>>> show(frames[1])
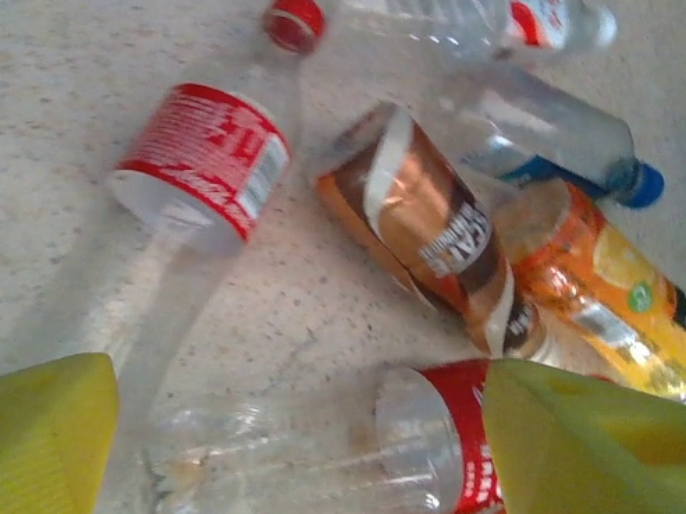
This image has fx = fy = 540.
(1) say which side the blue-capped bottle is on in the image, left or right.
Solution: right
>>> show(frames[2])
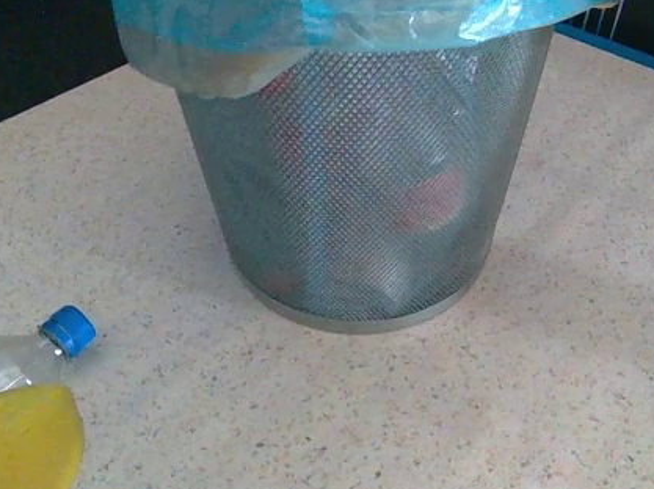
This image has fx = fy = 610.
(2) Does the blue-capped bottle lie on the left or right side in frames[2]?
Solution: left
